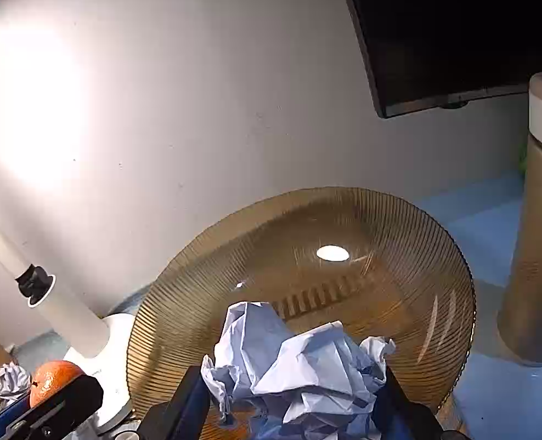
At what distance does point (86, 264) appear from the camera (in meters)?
0.368

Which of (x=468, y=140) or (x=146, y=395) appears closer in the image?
(x=146, y=395)

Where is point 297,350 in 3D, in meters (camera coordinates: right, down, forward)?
(0.007, 0.035, 0.087)

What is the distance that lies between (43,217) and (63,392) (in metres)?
0.284

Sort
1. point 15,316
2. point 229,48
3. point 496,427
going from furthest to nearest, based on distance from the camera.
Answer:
point 15,316 > point 229,48 > point 496,427

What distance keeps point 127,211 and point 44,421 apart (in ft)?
0.887

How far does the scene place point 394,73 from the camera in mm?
197

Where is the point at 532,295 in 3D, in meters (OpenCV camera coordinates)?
(0.165, 0.039, 0.163)

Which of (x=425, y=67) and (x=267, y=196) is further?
(x=267, y=196)

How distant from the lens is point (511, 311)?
191 millimetres

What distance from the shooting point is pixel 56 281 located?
30.7 centimetres

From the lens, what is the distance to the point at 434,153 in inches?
13.82

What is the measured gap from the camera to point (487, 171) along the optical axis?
368mm

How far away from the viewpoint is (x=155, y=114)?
0.297 meters

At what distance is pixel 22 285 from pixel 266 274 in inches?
10.45

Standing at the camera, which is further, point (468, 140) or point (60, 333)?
point (468, 140)

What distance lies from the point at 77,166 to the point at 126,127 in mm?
68

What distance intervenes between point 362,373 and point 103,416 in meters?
0.298

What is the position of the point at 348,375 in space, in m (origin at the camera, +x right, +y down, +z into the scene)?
(0.021, 0.042, 0.083)

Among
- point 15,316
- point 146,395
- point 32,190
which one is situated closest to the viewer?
point 146,395

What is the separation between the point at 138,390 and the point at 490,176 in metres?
0.456

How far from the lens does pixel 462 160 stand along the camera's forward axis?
1.176 ft

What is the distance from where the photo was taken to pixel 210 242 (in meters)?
0.338
